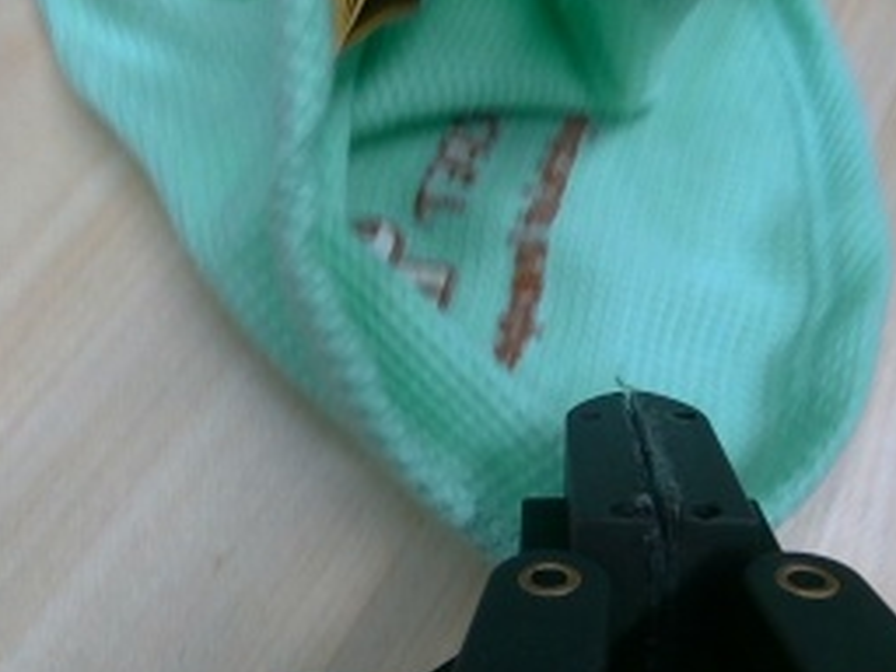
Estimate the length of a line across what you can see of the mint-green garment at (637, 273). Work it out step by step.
True span ≈ 12.3 cm
Endpoints: (204, 273), (887, 273)
Apparent span = 887 − 204 = 683 px
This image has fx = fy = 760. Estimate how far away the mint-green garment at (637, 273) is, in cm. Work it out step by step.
Depth = focal length × true span / apparent span = 760 × 12.3 / 683 = 13.7 cm
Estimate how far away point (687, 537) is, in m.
0.077
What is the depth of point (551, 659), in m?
0.061
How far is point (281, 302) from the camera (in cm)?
10.1
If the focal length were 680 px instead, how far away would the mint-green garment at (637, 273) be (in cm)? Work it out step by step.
Depth = focal length × true span / apparent span = 680 × 12.3 / 683 = 12.2 cm
